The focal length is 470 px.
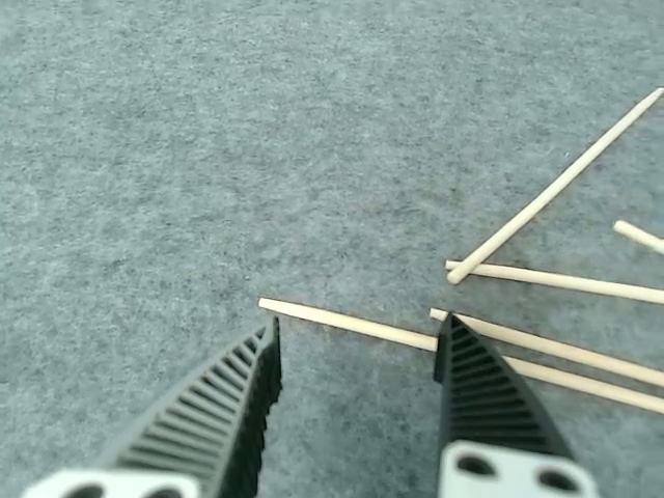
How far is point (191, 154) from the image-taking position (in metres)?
0.237

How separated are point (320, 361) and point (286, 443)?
0.034 m

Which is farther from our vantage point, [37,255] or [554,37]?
[554,37]

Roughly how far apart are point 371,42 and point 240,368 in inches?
9.14

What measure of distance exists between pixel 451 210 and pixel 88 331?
0.172 metres

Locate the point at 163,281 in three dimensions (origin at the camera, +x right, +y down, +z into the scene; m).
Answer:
(-0.073, 0.015, 0.208)

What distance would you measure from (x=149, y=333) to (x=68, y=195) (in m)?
0.084

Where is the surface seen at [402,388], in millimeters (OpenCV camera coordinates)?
(29, 56, 188)

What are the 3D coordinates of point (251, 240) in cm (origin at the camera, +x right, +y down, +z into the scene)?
(-3.6, -0.4, 21.7)

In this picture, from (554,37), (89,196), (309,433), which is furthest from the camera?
(554,37)

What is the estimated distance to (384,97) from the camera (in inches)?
10.17

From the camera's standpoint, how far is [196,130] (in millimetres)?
244

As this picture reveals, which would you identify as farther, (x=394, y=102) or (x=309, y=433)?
(x=394, y=102)

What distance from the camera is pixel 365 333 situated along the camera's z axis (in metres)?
0.197

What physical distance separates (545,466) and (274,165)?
18.8cm

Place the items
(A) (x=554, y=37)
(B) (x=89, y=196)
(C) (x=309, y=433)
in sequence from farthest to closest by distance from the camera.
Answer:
(A) (x=554, y=37), (B) (x=89, y=196), (C) (x=309, y=433)

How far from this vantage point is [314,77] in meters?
0.263

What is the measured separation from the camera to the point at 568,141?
247 millimetres

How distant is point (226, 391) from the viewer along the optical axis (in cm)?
9.8

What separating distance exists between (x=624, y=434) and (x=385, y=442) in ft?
0.311

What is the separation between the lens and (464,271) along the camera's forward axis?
208 mm

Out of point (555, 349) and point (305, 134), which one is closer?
point (555, 349)

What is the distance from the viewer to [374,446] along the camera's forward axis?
0.177 m
